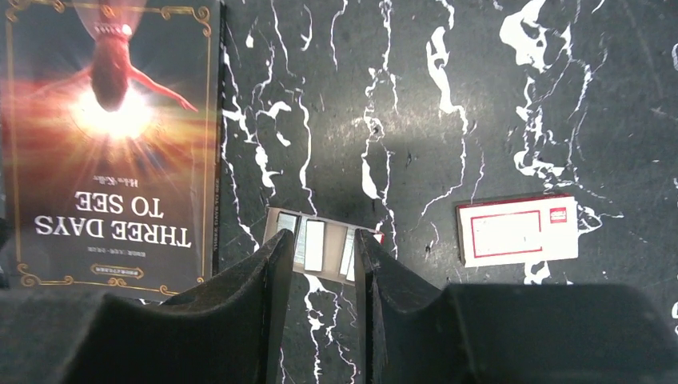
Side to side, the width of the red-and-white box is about 40 mm.
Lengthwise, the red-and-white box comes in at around 72 mm.
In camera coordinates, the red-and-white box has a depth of 216 mm.
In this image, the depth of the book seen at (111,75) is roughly 230 mm.
